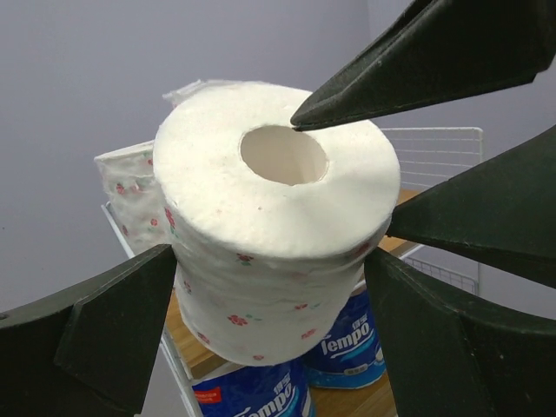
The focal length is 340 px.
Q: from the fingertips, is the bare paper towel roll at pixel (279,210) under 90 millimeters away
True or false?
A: true
